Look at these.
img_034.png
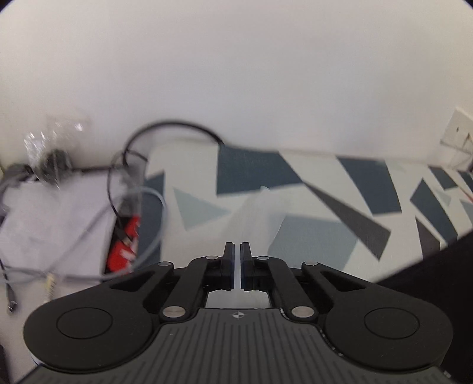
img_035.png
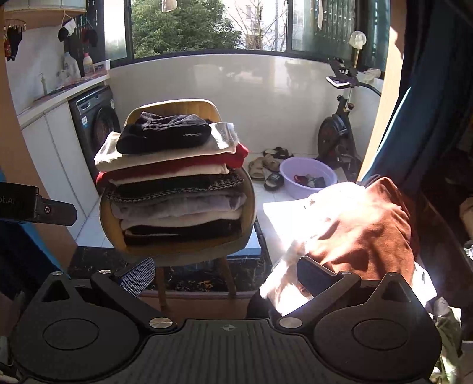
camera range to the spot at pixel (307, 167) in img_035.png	54 inches
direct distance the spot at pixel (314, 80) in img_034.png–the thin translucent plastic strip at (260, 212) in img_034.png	7 inches
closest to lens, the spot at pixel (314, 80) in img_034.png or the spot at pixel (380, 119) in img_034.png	The spot at pixel (314, 80) in img_034.png
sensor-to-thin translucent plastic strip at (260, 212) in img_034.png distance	9 inches
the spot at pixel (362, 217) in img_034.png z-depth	9 inches
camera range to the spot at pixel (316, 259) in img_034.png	8 inches
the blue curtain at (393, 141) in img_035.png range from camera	17 inches
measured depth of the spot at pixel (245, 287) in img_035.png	32 inches
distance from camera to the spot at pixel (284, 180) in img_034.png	11 inches
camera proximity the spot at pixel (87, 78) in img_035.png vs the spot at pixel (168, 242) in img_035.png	The spot at pixel (168, 242) in img_035.png
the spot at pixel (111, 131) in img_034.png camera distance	10 inches
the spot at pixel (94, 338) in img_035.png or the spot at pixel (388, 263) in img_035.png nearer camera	The spot at pixel (94, 338) in img_035.png
